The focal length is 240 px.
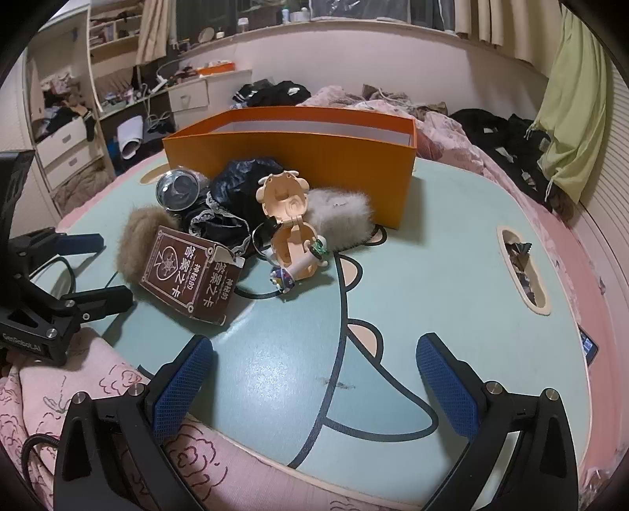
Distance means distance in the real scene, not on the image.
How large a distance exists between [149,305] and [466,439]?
0.188 m

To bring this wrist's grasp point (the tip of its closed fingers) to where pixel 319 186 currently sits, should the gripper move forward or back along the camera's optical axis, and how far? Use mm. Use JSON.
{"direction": "forward", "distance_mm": 34}

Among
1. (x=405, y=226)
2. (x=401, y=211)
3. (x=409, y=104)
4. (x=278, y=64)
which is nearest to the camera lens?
(x=401, y=211)

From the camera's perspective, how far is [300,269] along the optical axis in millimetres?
126

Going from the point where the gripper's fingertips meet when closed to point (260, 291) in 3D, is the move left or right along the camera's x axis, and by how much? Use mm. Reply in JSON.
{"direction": "left", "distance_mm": 32}

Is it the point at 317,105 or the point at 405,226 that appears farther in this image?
the point at 317,105

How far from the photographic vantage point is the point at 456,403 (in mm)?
64

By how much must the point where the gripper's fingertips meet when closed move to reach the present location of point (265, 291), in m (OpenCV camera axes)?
(-0.029, -0.022, 0.006)

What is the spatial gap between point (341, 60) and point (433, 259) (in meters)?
1.351

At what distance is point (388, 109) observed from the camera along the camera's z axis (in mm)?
499

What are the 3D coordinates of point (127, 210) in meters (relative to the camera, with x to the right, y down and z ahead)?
(-0.217, -0.065, 0.214)

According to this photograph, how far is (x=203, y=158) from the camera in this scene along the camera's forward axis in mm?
184

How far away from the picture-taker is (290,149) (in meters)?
0.149

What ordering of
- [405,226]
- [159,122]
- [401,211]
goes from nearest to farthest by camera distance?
[401,211], [405,226], [159,122]

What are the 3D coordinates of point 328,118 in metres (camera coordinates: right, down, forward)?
(0.014, -0.163, 0.232)

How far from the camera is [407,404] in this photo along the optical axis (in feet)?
0.294

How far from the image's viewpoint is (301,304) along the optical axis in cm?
12.9

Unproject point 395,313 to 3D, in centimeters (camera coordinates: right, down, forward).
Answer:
(4.3, 2.5, 12.4)

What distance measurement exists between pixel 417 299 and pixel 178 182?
0.604 feet

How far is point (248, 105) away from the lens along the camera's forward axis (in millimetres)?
1119

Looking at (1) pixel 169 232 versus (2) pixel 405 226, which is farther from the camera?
(2) pixel 405 226

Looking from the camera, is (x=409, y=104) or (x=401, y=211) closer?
(x=401, y=211)

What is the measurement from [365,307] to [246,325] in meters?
0.064

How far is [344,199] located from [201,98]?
138.8cm

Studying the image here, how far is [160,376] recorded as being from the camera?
0.221 ft

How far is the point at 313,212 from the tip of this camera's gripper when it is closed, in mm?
71

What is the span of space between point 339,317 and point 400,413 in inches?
2.28
